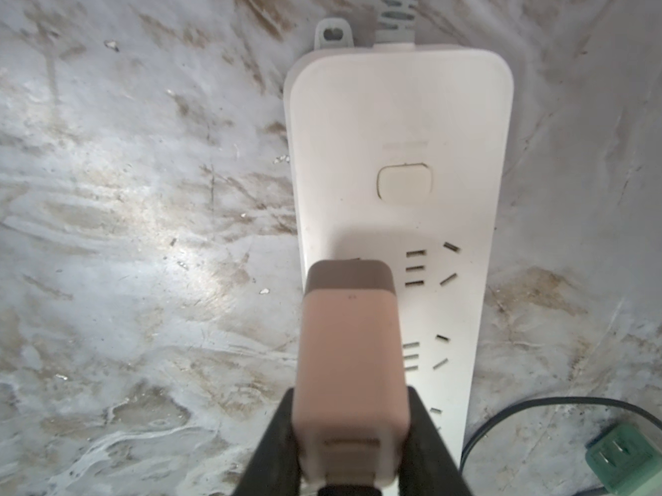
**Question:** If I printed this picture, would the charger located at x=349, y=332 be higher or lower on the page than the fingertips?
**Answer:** higher

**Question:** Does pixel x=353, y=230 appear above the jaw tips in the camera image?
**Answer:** yes

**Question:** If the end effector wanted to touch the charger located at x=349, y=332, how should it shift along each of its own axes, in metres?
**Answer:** 0.001 meters to the left, then 0.029 meters up, then 0.004 meters back

